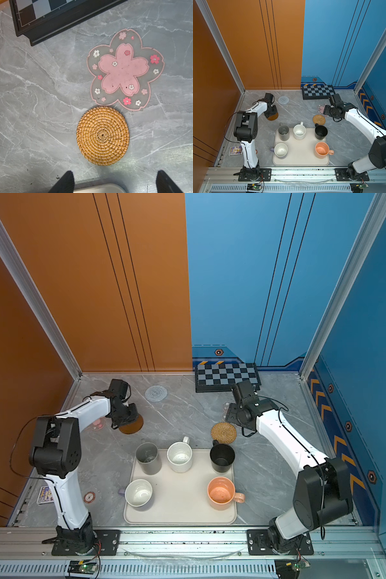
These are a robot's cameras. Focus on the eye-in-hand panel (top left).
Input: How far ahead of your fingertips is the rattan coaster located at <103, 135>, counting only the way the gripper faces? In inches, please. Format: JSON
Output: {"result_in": 5.2}
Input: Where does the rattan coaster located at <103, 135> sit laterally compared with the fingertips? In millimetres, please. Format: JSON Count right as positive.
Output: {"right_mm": -20}
